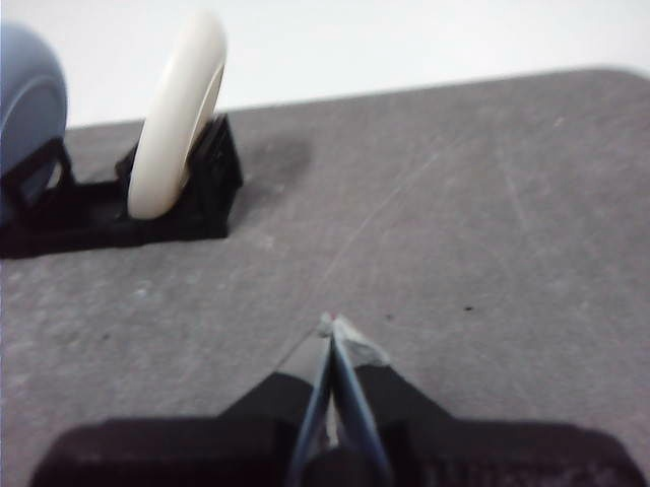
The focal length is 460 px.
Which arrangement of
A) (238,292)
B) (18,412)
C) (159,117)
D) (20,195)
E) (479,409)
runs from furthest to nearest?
1. (20,195)
2. (238,292)
3. (159,117)
4. (18,412)
5. (479,409)

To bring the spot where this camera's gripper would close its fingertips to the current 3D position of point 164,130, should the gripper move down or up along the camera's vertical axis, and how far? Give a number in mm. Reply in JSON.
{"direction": "up", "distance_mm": 105}

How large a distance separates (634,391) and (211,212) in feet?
1.074

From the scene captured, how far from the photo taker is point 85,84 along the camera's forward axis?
2.417ft

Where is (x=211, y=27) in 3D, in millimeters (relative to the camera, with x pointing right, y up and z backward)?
(-94, 166, -356)

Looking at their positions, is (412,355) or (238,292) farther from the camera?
(238,292)

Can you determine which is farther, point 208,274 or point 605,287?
point 208,274

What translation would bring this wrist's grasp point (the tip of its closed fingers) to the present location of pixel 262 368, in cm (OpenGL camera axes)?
(-4.3, -5.2, -14.7)

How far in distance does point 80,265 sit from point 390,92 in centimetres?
51.9

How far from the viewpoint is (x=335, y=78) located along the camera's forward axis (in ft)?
2.400

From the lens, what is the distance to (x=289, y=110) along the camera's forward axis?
709 mm

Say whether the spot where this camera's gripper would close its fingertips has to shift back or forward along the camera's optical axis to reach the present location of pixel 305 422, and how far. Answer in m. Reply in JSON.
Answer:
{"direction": "back", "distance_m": 0.051}

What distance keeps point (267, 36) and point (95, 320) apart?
1.717ft

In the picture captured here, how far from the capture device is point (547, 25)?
27.20 inches

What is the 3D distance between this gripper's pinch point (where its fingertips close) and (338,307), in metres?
0.187

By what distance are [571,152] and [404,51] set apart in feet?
1.112

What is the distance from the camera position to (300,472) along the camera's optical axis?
0.081m

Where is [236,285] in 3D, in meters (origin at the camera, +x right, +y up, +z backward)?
(-0.075, -0.034, -0.354)

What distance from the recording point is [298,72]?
727mm

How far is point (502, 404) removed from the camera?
0.794 feet

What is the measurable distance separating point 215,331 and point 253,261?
8.0cm

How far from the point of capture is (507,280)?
1.056 ft

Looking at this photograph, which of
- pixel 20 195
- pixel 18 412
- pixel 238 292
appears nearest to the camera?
pixel 18 412

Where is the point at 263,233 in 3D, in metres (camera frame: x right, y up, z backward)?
(-0.063, 0.008, -0.413)

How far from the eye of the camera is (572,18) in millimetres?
686

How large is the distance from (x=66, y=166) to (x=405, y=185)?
35.7cm

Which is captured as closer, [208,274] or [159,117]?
[159,117]
